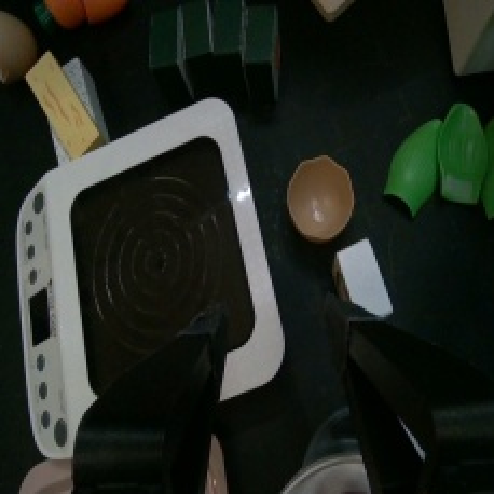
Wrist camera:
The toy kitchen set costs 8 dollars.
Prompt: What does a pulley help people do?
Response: A pulley helps people lift loads by redirecting or reducing the force needed.

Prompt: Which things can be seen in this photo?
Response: A toy cooktop, an eggshell half, green leaf-like pieces, dark green blocks, a white block, a yellow block and gripper fingers.

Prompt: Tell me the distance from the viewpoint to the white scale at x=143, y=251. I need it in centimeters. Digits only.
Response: 23.1

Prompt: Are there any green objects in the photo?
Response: Yes, there are green objects in the photo.

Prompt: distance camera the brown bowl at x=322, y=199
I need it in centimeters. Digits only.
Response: 23.4

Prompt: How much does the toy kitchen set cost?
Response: 8 dollars.

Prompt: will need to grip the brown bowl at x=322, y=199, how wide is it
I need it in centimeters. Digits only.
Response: 4.3

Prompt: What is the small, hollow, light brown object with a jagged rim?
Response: It looks like a toy half eggshell.

